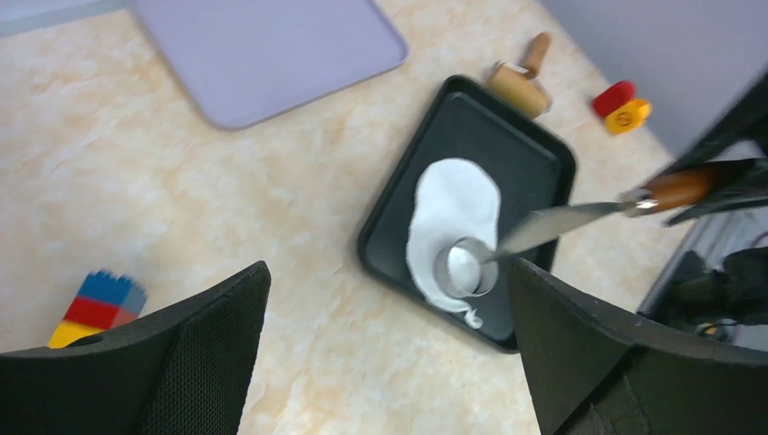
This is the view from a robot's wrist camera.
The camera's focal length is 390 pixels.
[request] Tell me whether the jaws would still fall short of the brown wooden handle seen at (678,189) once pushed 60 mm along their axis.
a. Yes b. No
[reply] a. Yes
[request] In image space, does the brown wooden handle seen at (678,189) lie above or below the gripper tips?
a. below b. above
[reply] b. above
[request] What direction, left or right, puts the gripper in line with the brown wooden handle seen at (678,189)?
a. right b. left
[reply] a. right
